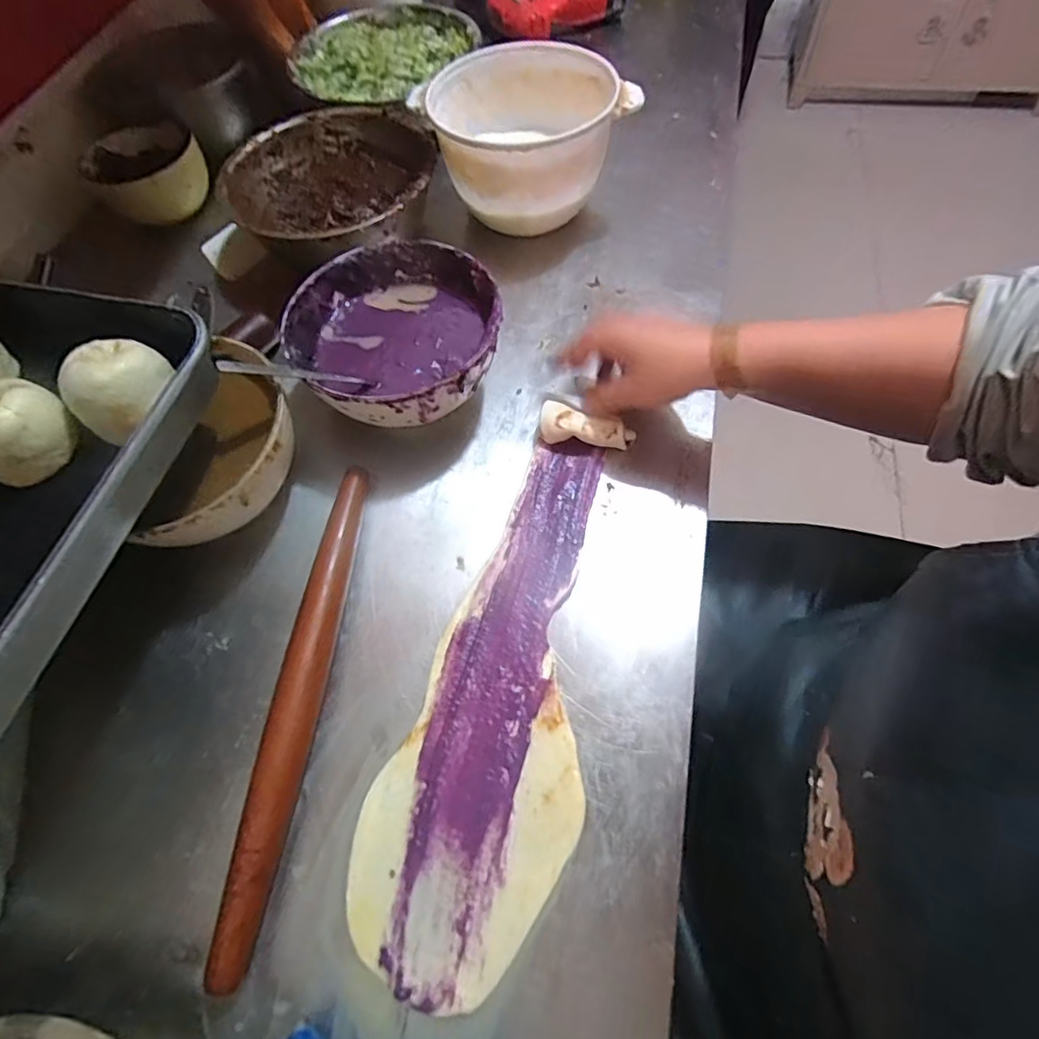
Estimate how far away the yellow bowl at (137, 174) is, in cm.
64.9
